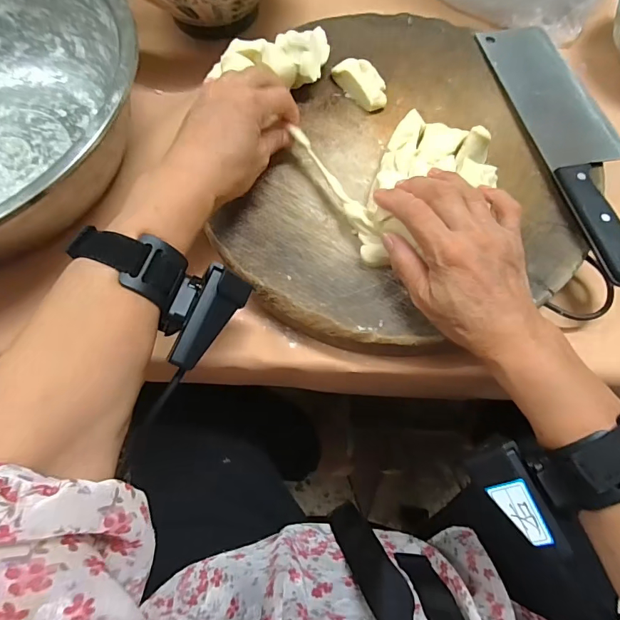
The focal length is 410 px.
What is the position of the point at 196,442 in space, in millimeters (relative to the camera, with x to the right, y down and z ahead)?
(-122, 143, 449)

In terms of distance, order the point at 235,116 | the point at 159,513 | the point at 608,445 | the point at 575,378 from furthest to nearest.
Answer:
the point at 159,513, the point at 235,116, the point at 575,378, the point at 608,445

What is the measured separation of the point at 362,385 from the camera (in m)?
0.35

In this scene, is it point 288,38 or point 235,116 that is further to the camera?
point 288,38

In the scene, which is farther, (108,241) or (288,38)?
(288,38)

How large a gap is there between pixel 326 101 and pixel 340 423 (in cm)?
58.4

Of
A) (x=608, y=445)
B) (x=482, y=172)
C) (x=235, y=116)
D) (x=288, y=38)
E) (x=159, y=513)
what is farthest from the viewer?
(x=159, y=513)

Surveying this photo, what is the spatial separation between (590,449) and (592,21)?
509mm

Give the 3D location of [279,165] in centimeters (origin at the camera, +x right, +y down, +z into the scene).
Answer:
(-2.7, -12.8, 36.5)

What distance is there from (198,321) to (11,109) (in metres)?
0.37

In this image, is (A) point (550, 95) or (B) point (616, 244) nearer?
(B) point (616, 244)

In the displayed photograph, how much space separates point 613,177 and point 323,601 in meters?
0.47

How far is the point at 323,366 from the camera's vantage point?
34.2 centimetres

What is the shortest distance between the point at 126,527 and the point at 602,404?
10.47 inches

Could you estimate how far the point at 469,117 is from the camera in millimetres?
376

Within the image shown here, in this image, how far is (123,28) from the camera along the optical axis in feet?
1.11

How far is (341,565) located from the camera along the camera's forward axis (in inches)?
13.35

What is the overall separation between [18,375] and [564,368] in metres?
0.30

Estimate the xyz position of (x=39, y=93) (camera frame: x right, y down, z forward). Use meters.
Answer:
(-0.292, -0.235, 0.456)

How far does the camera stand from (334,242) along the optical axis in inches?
13.16

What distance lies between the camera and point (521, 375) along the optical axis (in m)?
0.25

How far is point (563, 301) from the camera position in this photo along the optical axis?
1.135ft

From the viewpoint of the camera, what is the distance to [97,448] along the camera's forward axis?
0.21 m
